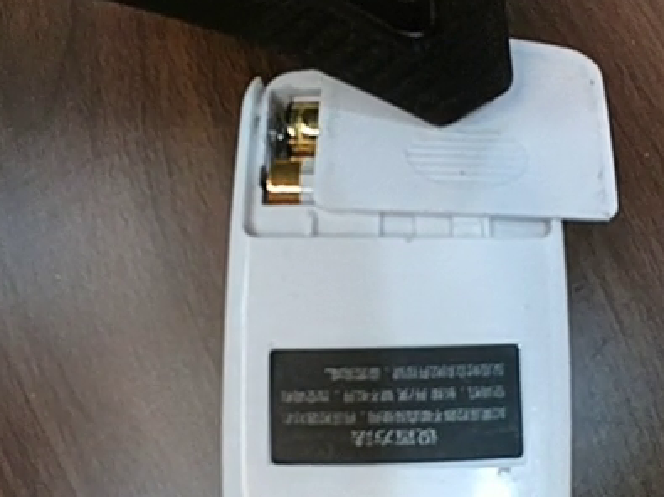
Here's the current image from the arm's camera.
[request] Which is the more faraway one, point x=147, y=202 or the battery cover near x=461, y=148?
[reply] point x=147, y=202
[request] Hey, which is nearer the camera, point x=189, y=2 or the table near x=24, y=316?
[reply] point x=189, y=2
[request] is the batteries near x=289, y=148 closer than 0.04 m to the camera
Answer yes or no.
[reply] no
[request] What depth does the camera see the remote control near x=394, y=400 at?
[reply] about 0.08 m
